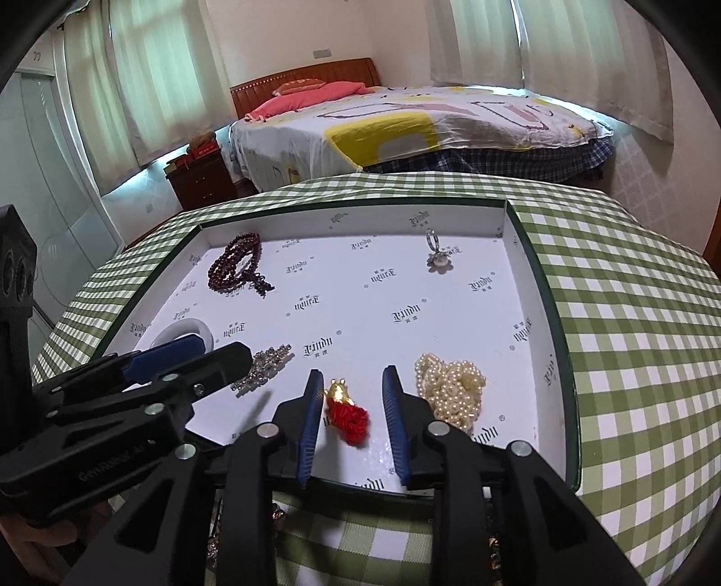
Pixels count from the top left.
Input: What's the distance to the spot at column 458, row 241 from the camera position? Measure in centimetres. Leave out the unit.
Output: 21.6
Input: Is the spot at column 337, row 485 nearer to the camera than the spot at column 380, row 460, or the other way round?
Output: spot at column 337, row 485
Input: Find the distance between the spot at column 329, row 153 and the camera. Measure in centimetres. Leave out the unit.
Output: 40.4
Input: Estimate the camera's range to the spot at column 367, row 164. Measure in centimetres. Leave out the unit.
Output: 43.2
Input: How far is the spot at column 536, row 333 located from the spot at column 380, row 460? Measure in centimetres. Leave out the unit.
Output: 10.9
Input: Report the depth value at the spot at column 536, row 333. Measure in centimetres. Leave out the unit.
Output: 13.0
